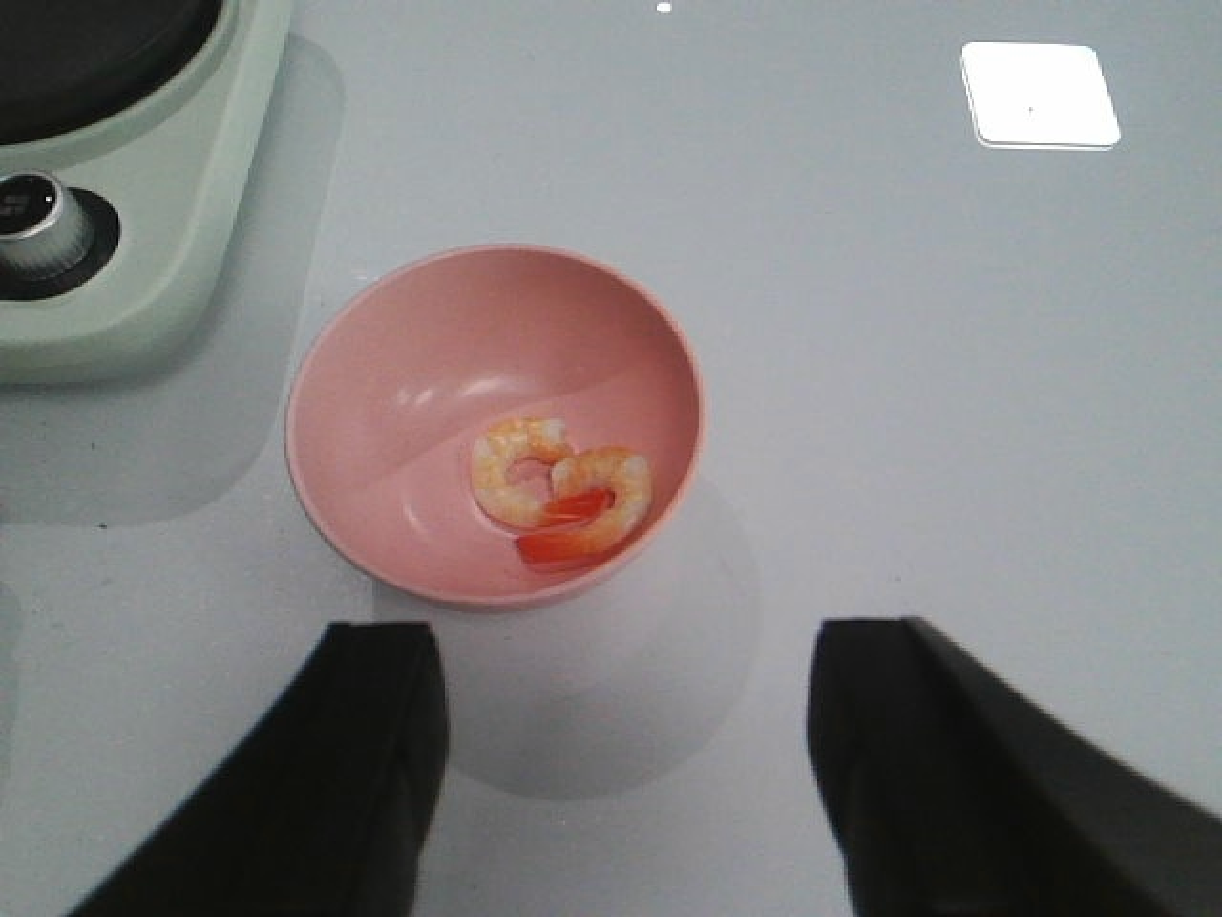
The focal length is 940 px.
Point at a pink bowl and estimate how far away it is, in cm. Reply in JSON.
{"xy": [468, 339], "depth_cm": 35.1}
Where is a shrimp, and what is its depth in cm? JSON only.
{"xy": [613, 469], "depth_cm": 33.7}
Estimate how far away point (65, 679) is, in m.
0.321
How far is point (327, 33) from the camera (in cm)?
48.2
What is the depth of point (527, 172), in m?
0.437
